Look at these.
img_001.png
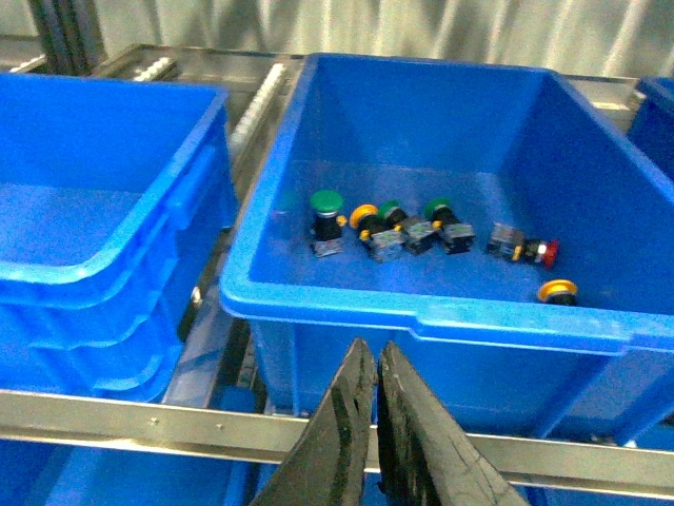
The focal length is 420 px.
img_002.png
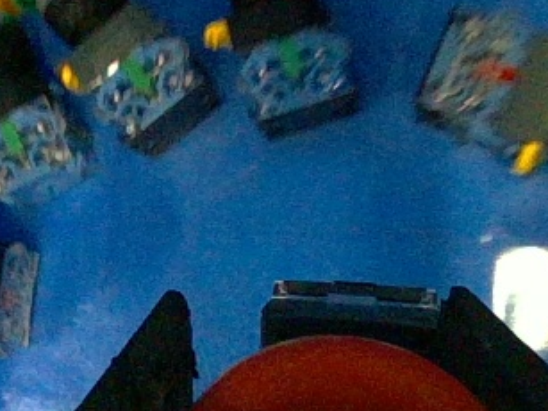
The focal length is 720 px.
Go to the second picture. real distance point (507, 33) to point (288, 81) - 0.06 m
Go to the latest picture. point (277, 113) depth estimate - 0.21 m
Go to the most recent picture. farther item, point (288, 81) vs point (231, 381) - Point (288, 81)
